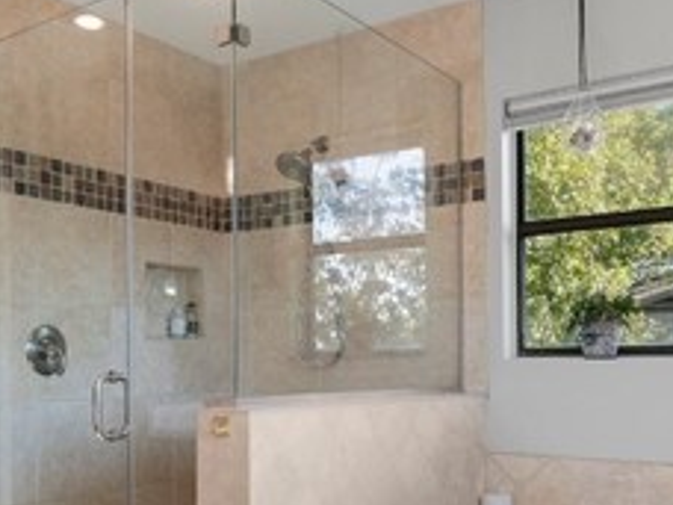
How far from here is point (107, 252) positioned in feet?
8.79

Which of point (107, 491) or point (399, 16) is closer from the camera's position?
point (107, 491)

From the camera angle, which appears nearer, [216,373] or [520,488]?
[216,373]

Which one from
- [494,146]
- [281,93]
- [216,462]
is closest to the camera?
[216,462]

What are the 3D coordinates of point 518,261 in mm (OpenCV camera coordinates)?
(596, 44, 3080)

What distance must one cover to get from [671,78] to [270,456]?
171cm

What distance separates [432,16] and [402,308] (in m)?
1.07

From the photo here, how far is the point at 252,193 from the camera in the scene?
2.54 metres

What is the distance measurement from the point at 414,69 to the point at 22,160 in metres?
1.34

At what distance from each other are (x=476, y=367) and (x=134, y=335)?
3.80ft

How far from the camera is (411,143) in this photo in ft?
10.0

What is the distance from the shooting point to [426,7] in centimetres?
326

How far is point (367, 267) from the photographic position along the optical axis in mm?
2868

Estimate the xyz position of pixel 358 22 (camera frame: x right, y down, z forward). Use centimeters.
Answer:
(6, -74, 305)

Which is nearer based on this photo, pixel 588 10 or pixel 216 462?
pixel 216 462

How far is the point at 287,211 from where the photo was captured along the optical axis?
265cm

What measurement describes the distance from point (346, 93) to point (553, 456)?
1.33 metres

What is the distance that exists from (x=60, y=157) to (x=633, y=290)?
184 centimetres

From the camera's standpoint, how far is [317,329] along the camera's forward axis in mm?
2655

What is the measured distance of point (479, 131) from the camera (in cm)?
312

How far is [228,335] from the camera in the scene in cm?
243

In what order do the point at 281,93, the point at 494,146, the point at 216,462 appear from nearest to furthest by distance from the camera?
the point at 216,462 < the point at 281,93 < the point at 494,146

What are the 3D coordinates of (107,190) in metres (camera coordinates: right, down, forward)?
(-0.71, -0.19, 2.69)
